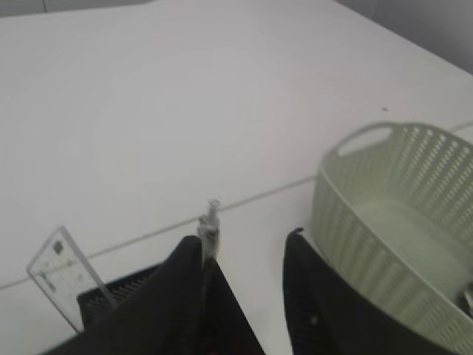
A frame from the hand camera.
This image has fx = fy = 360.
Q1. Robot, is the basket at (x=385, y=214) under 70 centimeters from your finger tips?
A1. Yep.

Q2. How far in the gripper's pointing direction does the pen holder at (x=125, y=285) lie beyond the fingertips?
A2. The forward offset of the pen holder at (x=125, y=285) from the gripper's fingertips along the gripper's pointing direction is 2.0 inches.

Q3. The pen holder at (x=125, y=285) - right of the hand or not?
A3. Nope.

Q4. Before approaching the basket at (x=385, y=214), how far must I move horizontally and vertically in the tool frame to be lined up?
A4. In the gripper's frame, pointing the fingers straight at the basket at (x=385, y=214) calls for a shift of 5.9 inches to the right and 4.3 inches down.

